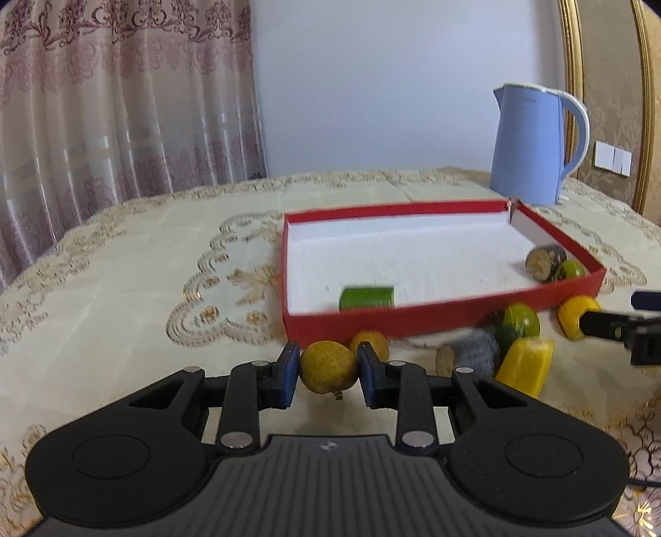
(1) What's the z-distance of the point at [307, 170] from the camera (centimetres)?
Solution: 132.4 cm.
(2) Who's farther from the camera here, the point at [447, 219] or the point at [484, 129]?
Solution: The point at [484, 129].
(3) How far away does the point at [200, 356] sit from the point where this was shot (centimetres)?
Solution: 21.3 cm.
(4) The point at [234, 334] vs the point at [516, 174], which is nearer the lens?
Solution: The point at [234, 334].
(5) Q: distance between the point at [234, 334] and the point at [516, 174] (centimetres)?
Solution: 55.3 cm.
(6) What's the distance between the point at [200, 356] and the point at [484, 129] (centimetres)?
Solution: 122.5 cm.
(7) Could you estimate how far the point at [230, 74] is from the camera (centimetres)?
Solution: 105.8 cm.
